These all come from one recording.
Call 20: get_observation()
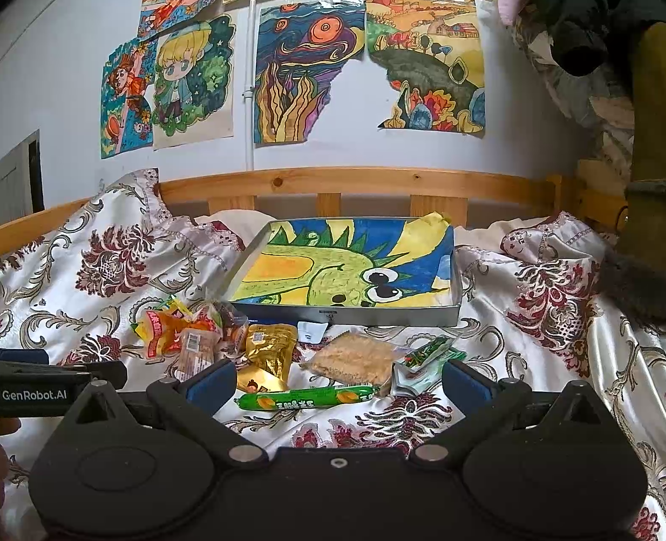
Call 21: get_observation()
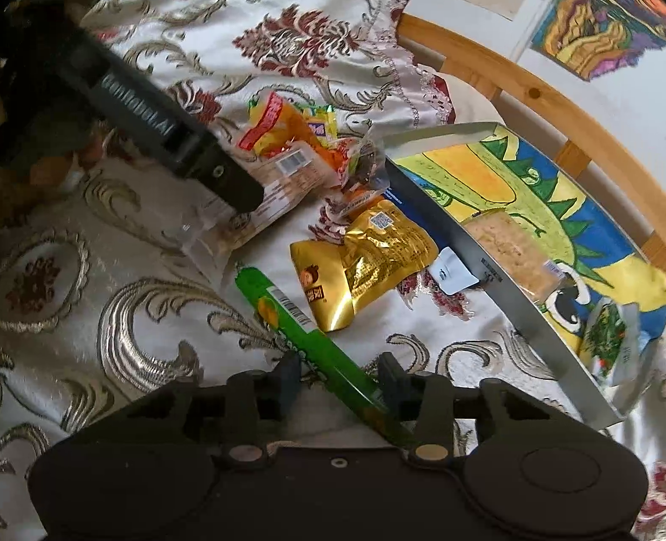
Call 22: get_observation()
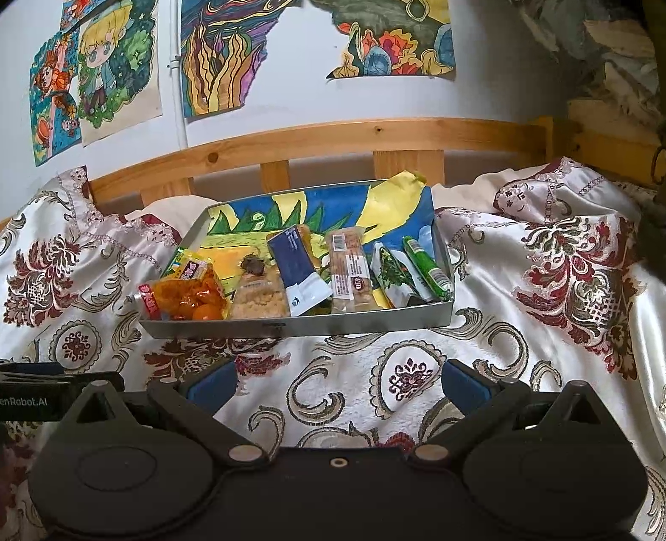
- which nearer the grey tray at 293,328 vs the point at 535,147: grey tray at 293,328
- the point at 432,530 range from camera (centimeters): 3.4
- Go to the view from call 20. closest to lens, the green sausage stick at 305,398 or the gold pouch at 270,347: green sausage stick
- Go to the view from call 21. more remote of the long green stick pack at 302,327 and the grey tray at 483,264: grey tray
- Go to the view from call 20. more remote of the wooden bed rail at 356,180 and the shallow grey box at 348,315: wooden bed rail
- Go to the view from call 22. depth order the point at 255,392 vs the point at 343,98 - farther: point at 343,98
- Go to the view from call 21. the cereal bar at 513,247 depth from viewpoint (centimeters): 25.2
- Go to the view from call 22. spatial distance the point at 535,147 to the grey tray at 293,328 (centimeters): 50.5
